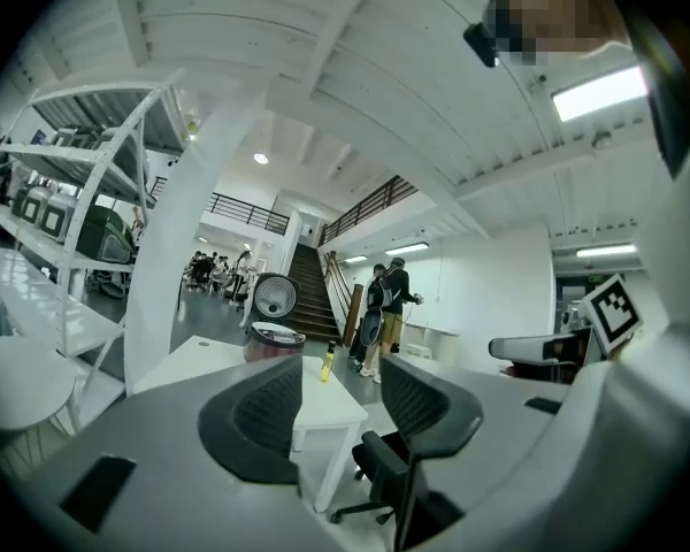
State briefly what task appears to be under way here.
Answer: No clear task can be made out, as nothing is seen being handled up close.
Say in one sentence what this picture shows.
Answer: A fisheye view of a bright white indoor workspace with grey and white tables, black chairs, shelving, a staircase and several people in the background.
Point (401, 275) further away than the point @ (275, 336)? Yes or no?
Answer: Yes.
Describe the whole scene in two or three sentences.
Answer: Grey table surfaces and black mesh-backed chairs fill the foreground, with a white table behind them holding a yellow bottle. White metal shelves loaded with cases stand on the left, and a black-and-white square marker is on the right. Farther back, two people stand near a staircase with railings, and a group of people gathers on the left beyond a white pillar.
